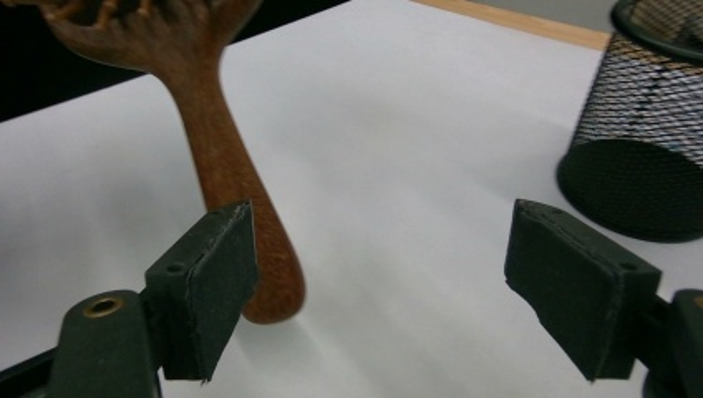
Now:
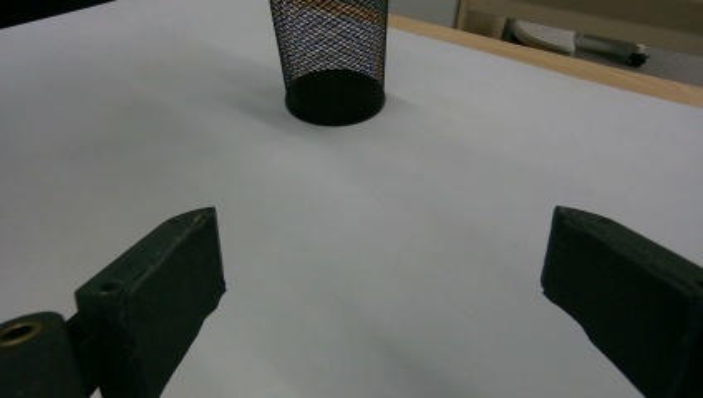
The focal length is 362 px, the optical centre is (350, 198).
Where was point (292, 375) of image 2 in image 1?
out of view
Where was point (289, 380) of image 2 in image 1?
out of view
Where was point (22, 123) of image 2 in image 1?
hidden
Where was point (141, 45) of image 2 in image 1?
[342, 80]
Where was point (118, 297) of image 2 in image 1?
on the gripper
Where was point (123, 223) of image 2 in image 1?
[402, 380]
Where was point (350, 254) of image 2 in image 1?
out of view
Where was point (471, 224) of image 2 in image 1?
out of view
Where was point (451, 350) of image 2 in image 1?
out of view
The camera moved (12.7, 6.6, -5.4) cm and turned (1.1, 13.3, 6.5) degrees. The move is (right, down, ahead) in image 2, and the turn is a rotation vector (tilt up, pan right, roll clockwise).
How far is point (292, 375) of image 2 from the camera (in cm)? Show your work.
Same point in image 1: out of view, so can't triangulate
Depth ≈ 14.9 cm
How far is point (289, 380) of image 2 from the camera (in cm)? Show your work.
Same point in image 1: out of view, so can't triangulate
Depth ≈ 14.8 cm
